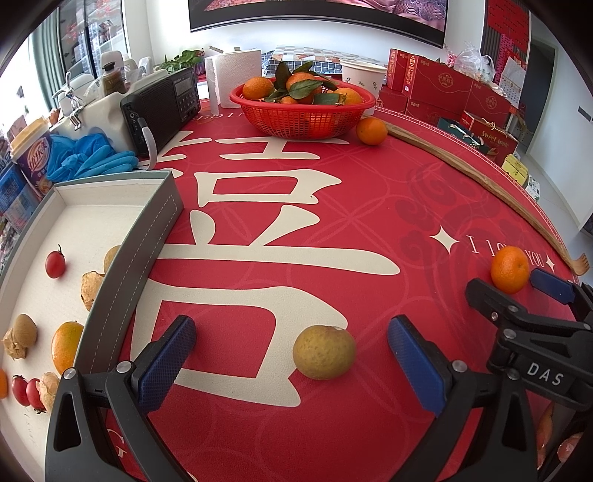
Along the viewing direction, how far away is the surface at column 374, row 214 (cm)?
15.8 centimetres.
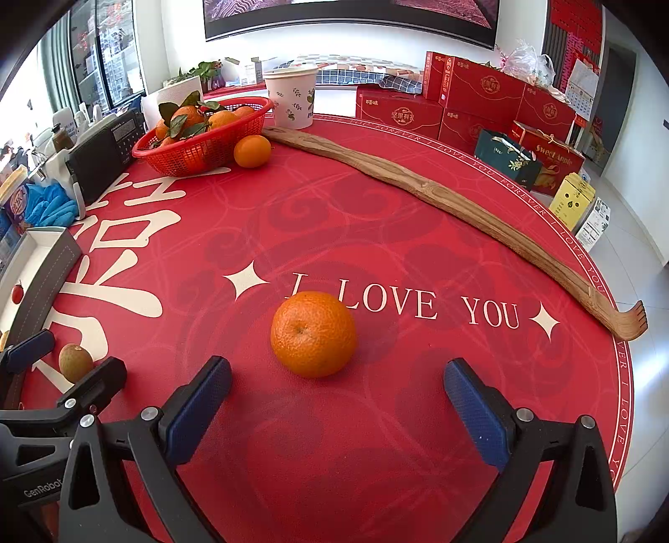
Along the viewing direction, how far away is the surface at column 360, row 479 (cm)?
8.3 centimetres.
